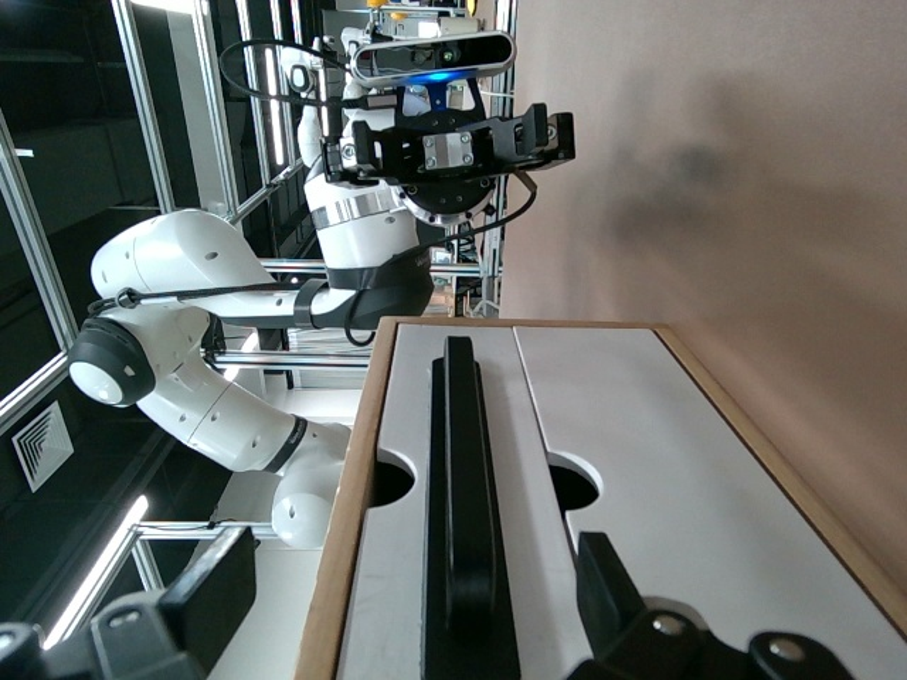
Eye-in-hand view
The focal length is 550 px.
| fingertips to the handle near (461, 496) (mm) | 33 |
